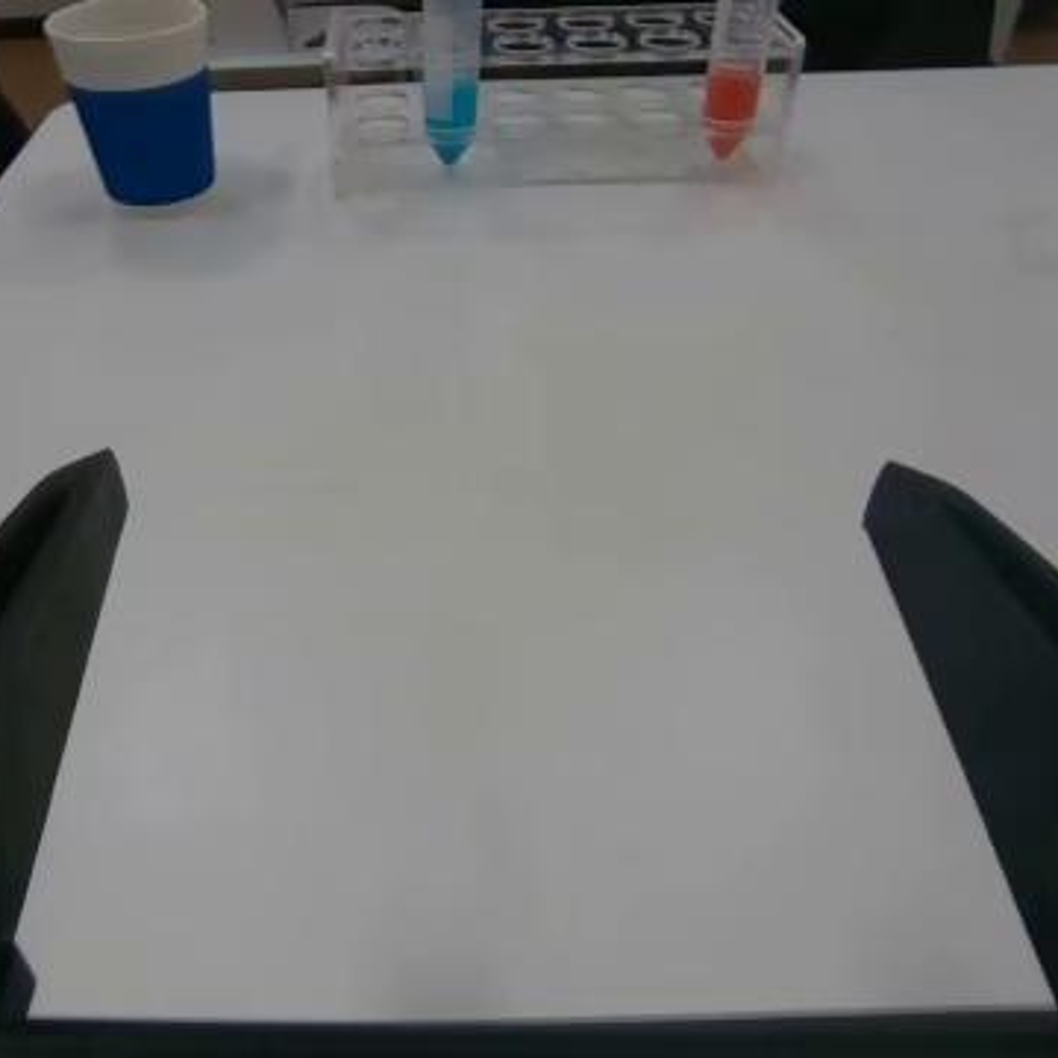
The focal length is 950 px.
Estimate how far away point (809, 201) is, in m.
0.491
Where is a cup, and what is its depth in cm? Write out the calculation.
Location: (124, 42)
Edge pixels: (78, 106), (210, 99)
Size in pixels = √((210 − 78)² + (106 − 99)²) = 132 px
Actual size ≈ 6.3 cm
Depth = focal length × actual size / size in pixels = 950 × 6.3 / 132 = 45.3 cm
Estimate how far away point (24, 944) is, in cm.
22.5
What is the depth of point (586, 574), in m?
0.306
